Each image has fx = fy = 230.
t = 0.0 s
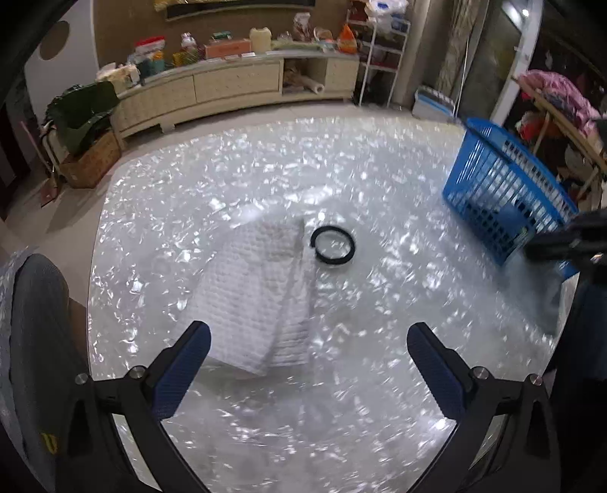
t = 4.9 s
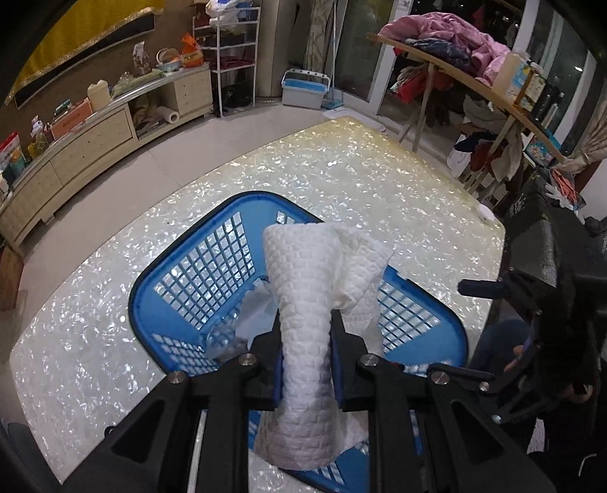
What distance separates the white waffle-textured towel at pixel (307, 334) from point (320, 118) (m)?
1.727
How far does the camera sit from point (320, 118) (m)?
1.489
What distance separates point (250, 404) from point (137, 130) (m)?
1.660
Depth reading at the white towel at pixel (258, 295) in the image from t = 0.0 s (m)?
0.166
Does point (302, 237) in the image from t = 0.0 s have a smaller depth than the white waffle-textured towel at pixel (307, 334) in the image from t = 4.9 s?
No.
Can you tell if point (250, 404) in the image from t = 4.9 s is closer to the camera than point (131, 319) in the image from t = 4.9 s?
Yes.
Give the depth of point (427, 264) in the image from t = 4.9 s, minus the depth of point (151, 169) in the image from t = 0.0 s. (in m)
0.078
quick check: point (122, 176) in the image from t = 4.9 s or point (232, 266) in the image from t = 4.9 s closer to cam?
point (232, 266) in the image from t = 4.9 s
